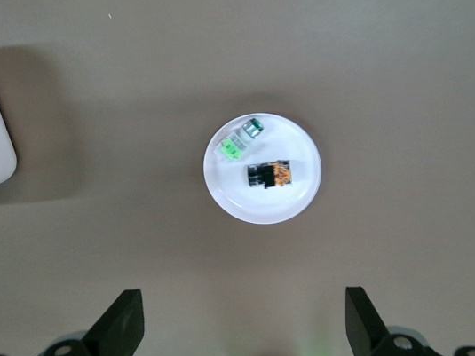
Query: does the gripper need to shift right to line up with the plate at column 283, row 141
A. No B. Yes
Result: B
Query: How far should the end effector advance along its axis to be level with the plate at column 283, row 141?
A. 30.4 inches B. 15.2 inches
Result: B
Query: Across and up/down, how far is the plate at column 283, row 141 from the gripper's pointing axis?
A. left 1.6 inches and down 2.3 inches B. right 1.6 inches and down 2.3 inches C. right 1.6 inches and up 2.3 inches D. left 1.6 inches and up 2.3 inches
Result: C
